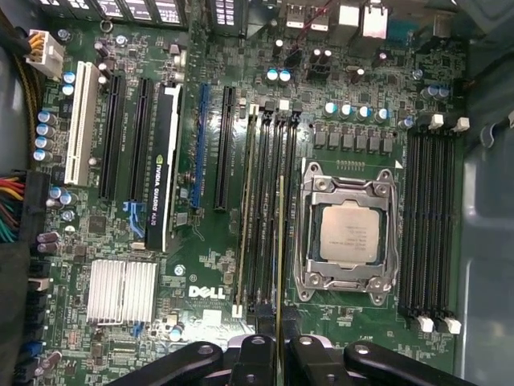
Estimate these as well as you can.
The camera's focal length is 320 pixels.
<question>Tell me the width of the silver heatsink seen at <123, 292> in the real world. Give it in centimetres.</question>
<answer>The silver heatsink seen at <123, 292>: about 4.4 centimetres.</answer>
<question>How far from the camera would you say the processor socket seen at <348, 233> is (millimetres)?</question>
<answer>233 millimetres.</answer>
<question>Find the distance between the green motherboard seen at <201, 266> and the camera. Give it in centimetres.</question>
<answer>I'd say 23.3 centimetres.</answer>
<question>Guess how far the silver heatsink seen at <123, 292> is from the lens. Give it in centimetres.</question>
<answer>It's 21.9 centimetres away.</answer>
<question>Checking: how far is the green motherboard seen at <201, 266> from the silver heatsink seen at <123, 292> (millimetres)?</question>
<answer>About 56 millimetres apart.</answer>
